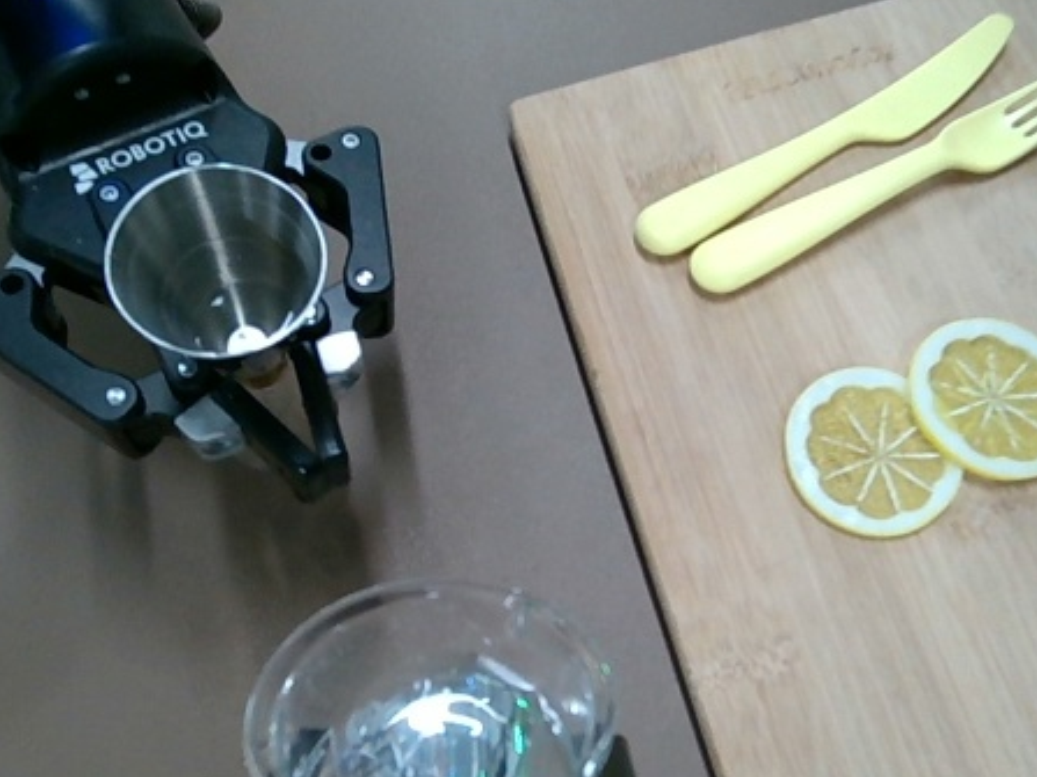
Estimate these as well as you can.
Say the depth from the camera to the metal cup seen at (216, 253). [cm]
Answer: approximately 21.4 cm
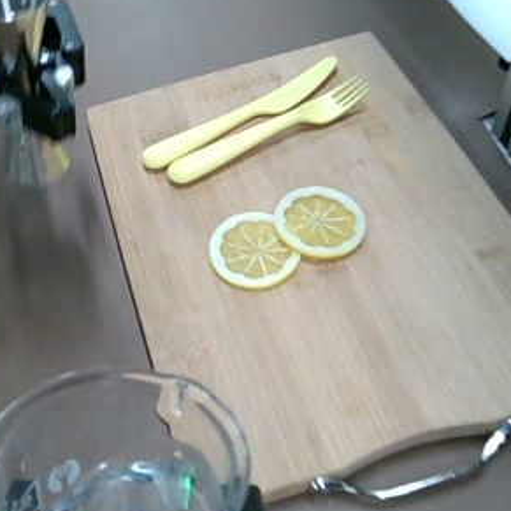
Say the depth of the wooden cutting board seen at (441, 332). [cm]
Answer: approximately 37.8 cm
